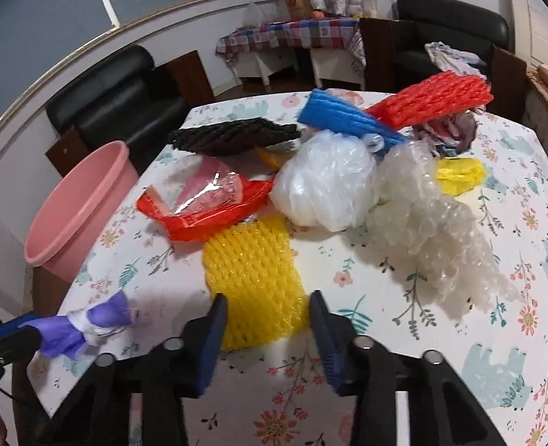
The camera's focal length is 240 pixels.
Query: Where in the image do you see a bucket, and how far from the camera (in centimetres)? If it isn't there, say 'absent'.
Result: column 85, row 185, 33 centimetres
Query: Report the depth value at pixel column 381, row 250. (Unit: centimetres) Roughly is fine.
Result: Approx. 14 centimetres
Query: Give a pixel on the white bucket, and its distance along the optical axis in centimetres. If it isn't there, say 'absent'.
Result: absent
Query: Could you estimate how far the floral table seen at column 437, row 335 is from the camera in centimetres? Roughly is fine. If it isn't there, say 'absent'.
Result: Approx. 10 centimetres
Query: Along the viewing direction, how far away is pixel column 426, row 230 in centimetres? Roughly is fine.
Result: Approx. 9 centimetres
